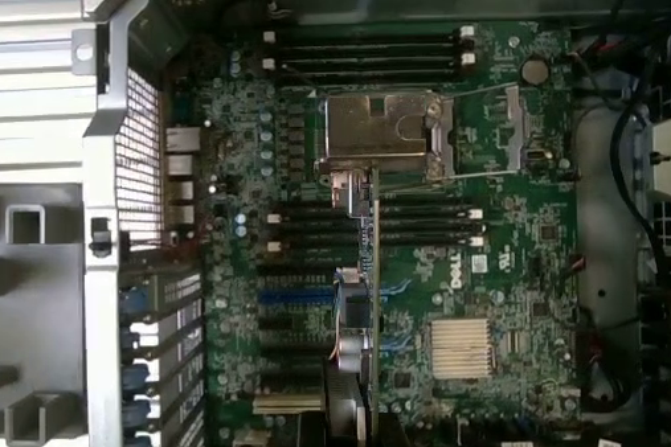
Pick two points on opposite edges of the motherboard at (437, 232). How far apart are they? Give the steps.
True size ~ 28.7 cm
Opposite edges: (200, 243), (576, 226)
Size in the image = sqrt((576 - 200)**2 + (243 - 226)**2) = 376 px
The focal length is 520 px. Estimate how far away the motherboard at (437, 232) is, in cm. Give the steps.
Depth = focal length * true size / size in the image = 520 * 28.7 / 376 = 39.7 cm
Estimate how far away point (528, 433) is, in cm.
37.6
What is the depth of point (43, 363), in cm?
42.2
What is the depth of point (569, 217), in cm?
39.3
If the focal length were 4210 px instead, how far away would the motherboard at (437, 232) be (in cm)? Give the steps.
Depth = focal length * true size / size in the image = 4210 * 28.7 / 376 = 321.3 cm
